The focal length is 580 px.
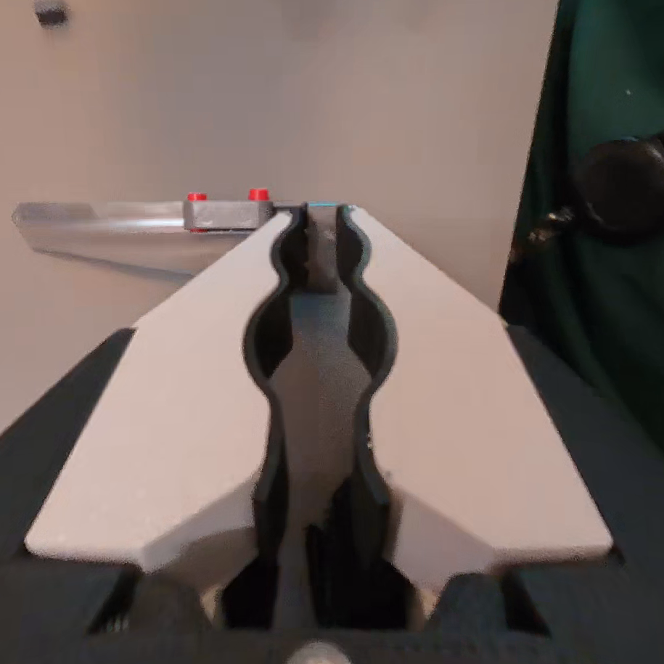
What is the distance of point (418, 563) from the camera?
0.242ft

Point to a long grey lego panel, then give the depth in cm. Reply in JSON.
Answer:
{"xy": [109, 230], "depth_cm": 14.9}

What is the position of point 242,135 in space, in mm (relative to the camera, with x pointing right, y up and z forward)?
(-27, 60, 170)

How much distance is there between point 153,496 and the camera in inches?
2.77

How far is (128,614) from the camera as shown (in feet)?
0.21

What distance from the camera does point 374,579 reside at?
0.15 metres

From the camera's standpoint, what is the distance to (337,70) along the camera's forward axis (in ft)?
0.59

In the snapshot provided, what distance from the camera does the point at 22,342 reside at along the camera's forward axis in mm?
148

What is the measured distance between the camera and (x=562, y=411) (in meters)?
0.08

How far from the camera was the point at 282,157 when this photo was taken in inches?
6.73
